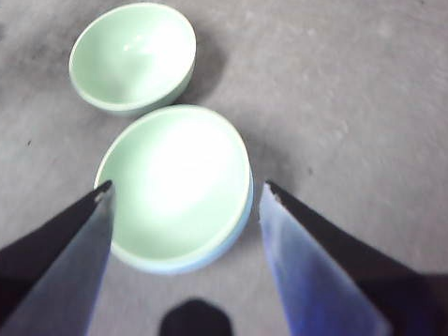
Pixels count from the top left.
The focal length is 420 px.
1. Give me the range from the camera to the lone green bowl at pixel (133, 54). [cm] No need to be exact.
around 50 centimeters
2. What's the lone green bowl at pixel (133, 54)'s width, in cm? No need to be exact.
around 14 centimeters
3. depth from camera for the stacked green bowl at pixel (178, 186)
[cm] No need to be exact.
around 39 centimeters
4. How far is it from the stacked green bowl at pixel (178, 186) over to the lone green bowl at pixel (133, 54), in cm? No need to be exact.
around 18 centimeters
